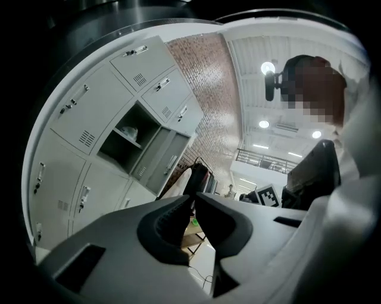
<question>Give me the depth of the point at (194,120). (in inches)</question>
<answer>36.0</answer>
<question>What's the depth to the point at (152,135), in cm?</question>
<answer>62.3</answer>
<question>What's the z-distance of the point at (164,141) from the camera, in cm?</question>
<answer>58.6</answer>
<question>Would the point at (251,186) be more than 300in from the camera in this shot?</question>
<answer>No.</answer>
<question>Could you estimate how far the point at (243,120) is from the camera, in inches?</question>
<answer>178.3</answer>
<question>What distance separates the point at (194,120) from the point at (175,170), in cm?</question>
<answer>89.7</answer>
